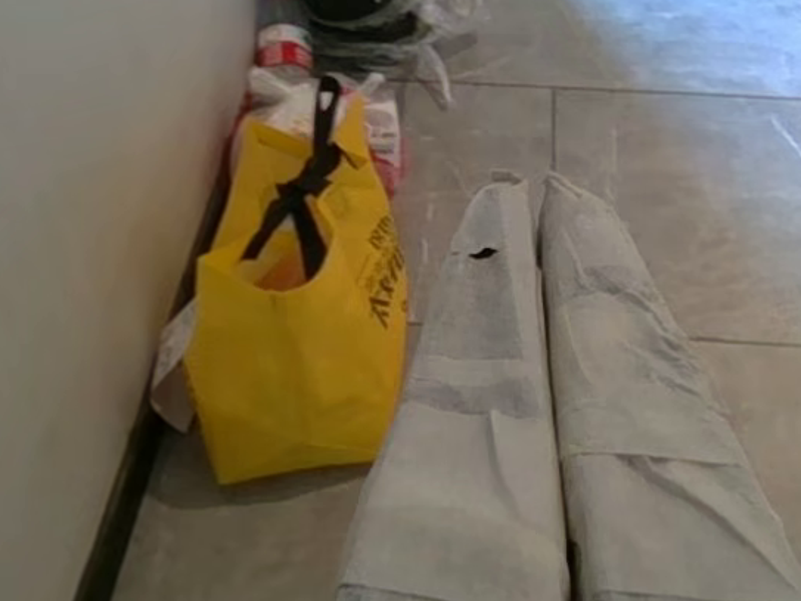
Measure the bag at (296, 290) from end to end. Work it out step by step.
Physical size ≈ 28.7 cm
Edges: (296, 138), (296, 470)
Size in the image = 470 − 138 = 332 px
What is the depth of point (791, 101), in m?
1.256
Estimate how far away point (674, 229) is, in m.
1.094
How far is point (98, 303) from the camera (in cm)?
77.4
